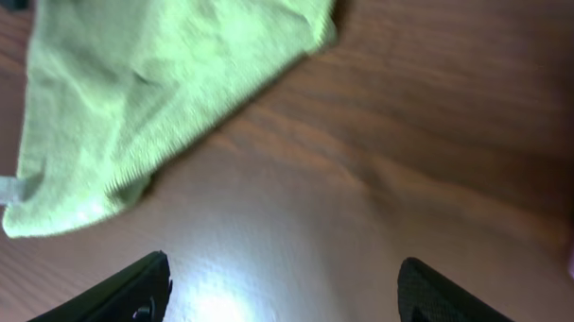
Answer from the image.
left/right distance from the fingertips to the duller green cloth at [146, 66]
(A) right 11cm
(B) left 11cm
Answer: (B) left 11cm
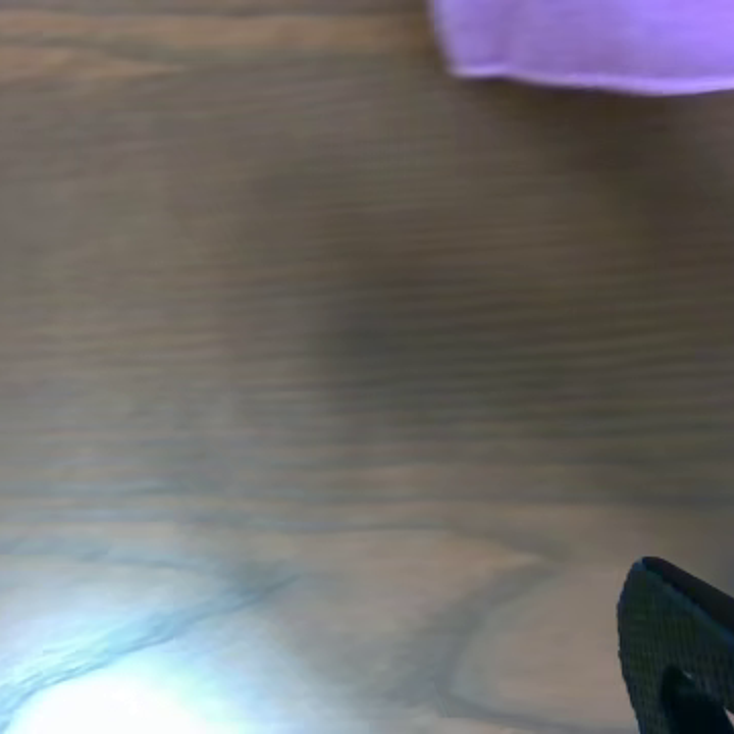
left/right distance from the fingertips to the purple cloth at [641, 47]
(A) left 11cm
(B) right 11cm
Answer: (B) right 11cm
